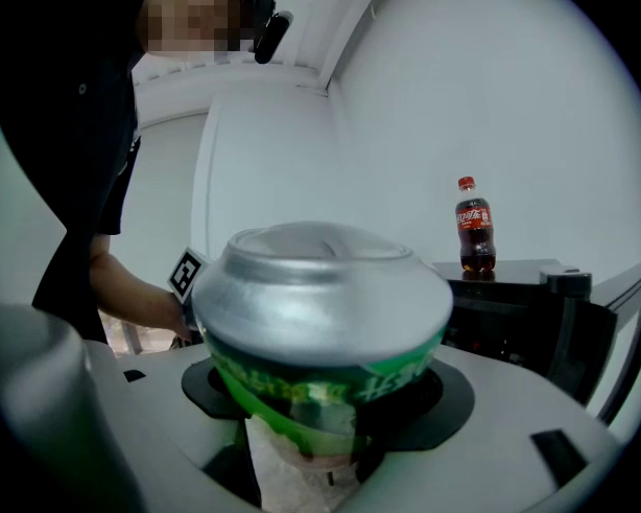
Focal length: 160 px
What is the depth value of the spot at x=192, y=177?
(A) 64.7 in
(B) 18.9 in
(C) 10.2 in
(D) 35.0 in
(D) 35.0 in
how far between the spot at x=382, y=164 and the spot at x=183, y=180
(A) 52.8 in
(B) 132.5 in
(C) 83.6 in
(A) 52.8 in
distance camera the spot at x=263, y=184
(A) 10.6 in
(B) 19.6 in
(C) 36.4 in
(C) 36.4 in
Work out how far the spot at x=359, y=220 is from the camera's viewpoint.
(A) 37.6 in
(B) 20.5 in
(A) 37.6 in
Work out how far the spot at x=305, y=214 is from the camera's viewpoint.
(A) 130.3 in
(B) 237.8 in
(C) 71.3 in
(D) 39.1 in
(D) 39.1 in
distance from the spot at x=192, y=177 to the spot at x=359, y=220?
(A) 48.3 in
(B) 23.3 in
(A) 48.3 in
does the camera sit more than 63 in from the spot at x=183, y=180
(A) No
(B) Yes
(A) No
